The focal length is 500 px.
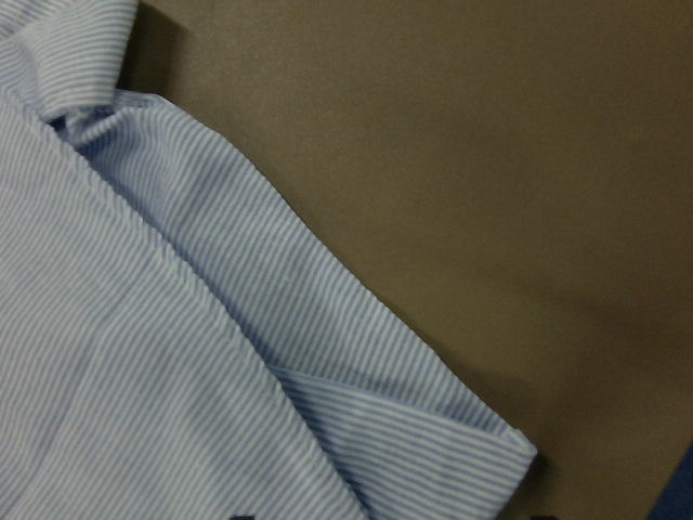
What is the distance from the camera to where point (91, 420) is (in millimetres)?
169

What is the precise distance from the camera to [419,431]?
0.151 metres

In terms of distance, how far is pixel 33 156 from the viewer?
0.185 metres

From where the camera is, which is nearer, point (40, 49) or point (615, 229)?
point (615, 229)

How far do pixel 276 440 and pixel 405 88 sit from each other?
0.395 feet

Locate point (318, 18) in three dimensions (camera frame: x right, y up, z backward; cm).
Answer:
(-1.0, 8.4, -17.6)

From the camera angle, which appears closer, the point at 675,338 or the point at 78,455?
the point at 675,338

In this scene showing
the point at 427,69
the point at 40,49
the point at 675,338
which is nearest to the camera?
the point at 675,338

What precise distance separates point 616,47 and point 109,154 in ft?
0.574

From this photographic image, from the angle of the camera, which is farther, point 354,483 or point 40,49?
point 40,49

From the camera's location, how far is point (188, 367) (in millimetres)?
163

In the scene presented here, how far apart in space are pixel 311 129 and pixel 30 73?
0.375ft

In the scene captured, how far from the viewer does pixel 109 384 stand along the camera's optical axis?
6.64 inches

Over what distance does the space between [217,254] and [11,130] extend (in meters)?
0.094

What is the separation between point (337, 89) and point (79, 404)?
140mm

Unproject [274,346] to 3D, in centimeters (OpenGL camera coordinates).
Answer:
(-2.5, -3.0, -17.0)

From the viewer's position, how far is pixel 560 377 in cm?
14.9

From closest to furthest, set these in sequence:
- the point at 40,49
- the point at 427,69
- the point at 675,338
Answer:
the point at 675,338 < the point at 427,69 < the point at 40,49

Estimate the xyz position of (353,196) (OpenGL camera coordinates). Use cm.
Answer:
(0.2, 2.1, -16.8)

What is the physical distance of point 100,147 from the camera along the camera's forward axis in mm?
185

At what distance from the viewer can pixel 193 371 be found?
0.534 ft

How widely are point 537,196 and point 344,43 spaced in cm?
8.3

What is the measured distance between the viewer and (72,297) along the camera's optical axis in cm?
17.7
